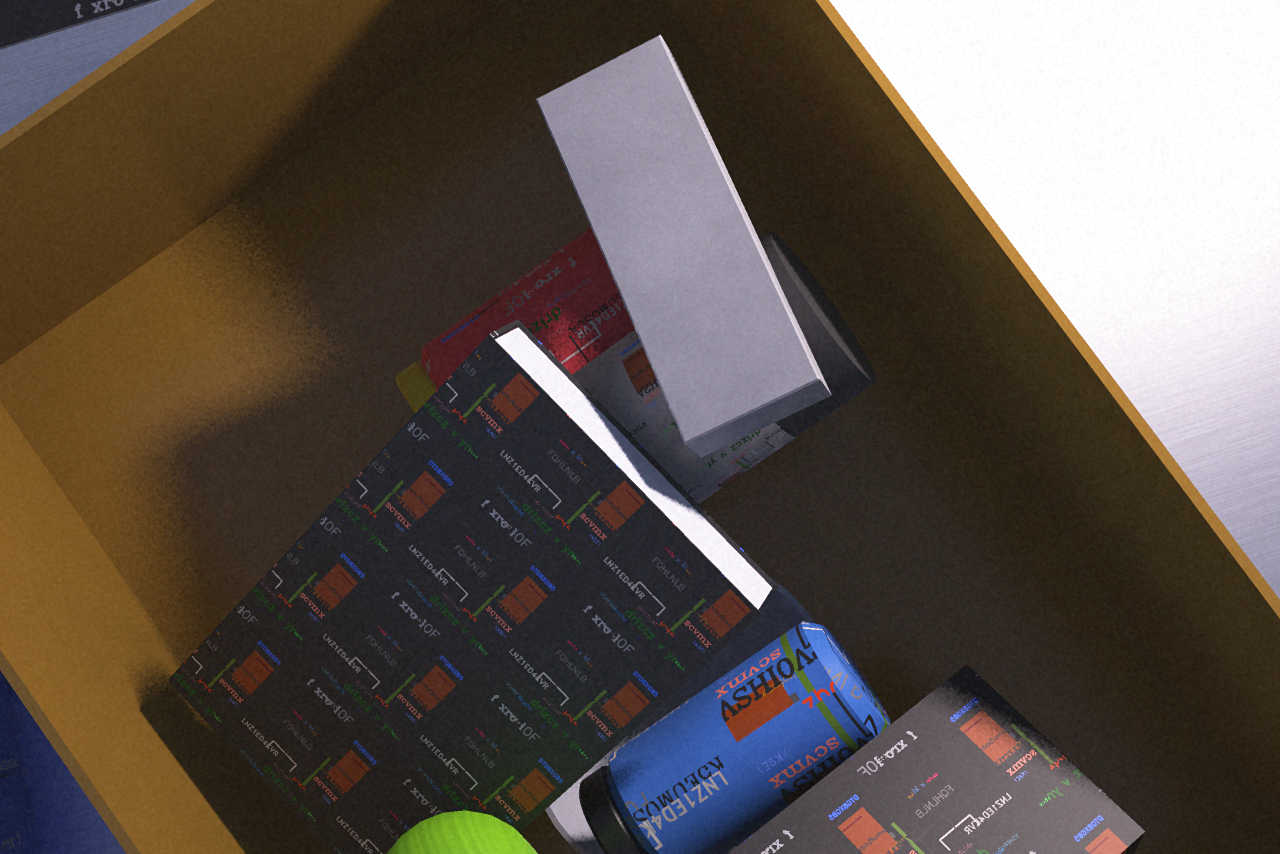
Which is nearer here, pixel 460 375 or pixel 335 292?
pixel 460 375

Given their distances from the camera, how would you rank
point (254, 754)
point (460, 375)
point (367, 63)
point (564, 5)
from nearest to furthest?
1. point (460, 375)
2. point (254, 754)
3. point (367, 63)
4. point (564, 5)

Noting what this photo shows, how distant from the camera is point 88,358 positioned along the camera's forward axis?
2.858 feet

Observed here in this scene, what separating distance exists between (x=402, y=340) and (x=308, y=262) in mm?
62

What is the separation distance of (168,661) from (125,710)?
109 mm

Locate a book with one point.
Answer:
(473, 612)

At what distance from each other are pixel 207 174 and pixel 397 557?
0.240 m

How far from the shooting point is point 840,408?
34.25 inches

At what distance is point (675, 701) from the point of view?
846 millimetres

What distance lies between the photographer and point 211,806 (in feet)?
2.461

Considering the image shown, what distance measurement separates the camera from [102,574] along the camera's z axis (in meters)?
0.833

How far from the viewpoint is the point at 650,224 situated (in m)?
0.679

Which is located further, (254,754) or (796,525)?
(796,525)

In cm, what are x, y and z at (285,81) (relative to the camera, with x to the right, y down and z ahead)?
(-16.0, -15.6, 78.2)

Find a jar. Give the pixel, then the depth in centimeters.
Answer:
(735,750), 72.6 centimeters

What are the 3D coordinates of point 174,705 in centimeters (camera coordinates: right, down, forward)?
(-21.4, 12.8, 79.9)

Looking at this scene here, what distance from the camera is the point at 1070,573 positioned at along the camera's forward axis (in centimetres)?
86.3

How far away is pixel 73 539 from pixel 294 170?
21.3 centimetres

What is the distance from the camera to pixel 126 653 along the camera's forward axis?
2.572 feet
